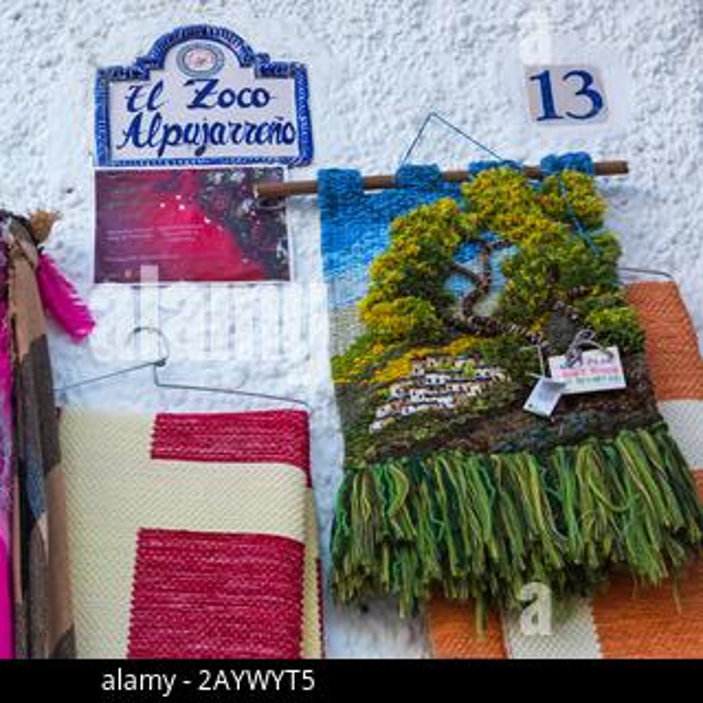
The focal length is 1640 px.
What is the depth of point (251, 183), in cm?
281.0
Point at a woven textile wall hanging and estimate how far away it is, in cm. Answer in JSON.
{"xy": [192, 534], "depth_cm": 241.9}
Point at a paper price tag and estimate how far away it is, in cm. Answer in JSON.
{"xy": [589, 372], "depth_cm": 249.7}
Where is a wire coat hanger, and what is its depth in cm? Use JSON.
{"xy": [176, 385], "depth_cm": 262.3}
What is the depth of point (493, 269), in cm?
265.6
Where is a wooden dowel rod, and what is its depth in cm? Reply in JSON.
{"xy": [392, 183], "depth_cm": 276.0}
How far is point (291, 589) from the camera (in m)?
2.36
